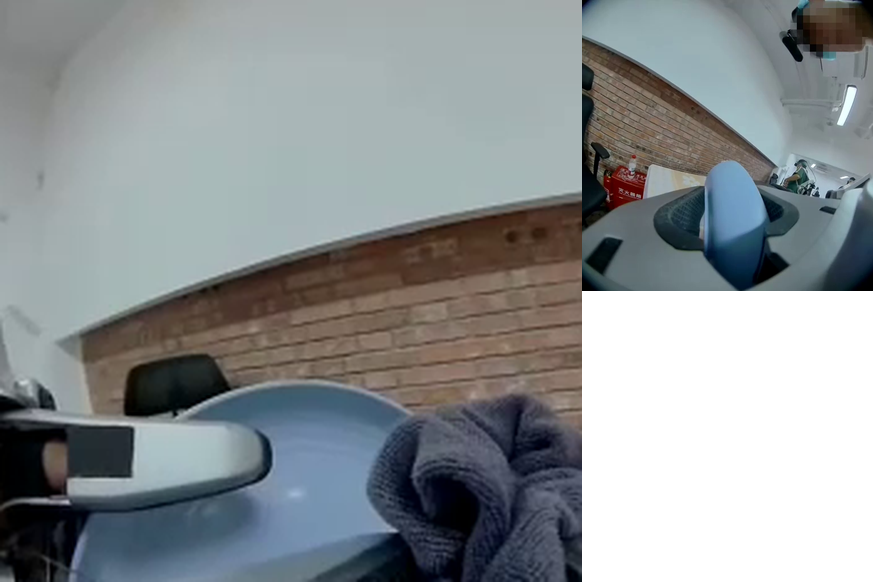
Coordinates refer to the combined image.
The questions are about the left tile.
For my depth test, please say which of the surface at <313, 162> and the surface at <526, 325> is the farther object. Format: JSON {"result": "surface at <313, 162>"}
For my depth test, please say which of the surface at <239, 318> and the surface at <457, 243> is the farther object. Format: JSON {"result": "surface at <239, 318>"}
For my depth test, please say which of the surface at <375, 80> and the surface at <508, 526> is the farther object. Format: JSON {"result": "surface at <375, 80>"}
